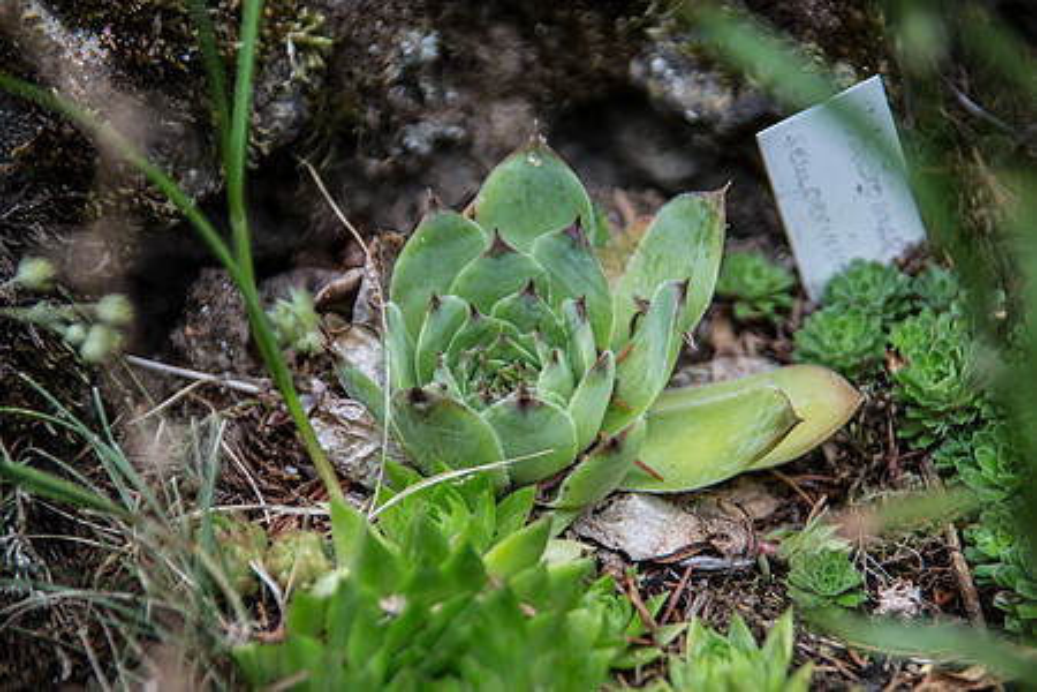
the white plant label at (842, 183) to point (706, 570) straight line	11.6 cm
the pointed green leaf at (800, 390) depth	32.7 cm
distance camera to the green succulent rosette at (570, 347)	30.8 cm
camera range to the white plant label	35.1 cm
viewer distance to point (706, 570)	30.7 cm
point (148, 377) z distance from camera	33.8 cm
